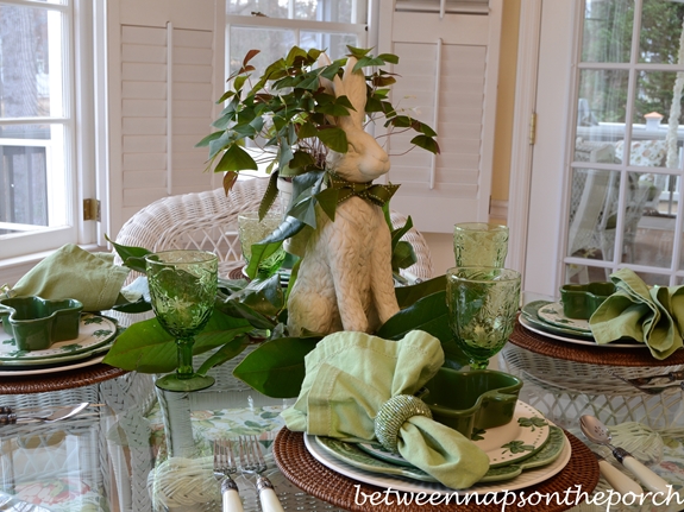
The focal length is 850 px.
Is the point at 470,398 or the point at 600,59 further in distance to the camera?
the point at 600,59

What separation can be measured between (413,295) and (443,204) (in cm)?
197

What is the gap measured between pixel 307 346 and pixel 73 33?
202cm

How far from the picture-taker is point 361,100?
1.21 meters

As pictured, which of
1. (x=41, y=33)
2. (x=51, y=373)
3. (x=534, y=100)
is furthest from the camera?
(x=534, y=100)

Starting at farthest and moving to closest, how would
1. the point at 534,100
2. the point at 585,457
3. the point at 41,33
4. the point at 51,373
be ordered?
the point at 534,100, the point at 41,33, the point at 51,373, the point at 585,457

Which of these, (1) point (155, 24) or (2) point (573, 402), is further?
(1) point (155, 24)

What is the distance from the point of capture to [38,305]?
130cm

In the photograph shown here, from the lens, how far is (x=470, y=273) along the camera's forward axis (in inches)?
44.8

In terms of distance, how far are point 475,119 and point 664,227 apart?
0.83m

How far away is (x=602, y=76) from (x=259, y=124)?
93.3 inches

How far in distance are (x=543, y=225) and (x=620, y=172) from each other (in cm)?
35

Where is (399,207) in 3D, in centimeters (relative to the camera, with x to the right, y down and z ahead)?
(23, -19, 334)

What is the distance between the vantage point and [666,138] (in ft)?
10.3

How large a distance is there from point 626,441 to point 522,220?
2376mm

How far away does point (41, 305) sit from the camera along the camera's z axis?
1.30 m

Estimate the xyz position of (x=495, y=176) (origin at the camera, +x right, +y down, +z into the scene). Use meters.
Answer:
(0.63, -0.33, 3.46)

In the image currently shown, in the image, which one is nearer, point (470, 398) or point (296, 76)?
point (470, 398)

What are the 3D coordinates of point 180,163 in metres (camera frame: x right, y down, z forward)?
(-0.55, -0.32, 2.92)

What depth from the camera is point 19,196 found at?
9.01 ft

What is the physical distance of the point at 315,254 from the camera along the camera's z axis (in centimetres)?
122

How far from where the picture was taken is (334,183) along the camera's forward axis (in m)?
1.18

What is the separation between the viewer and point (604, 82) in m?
3.21
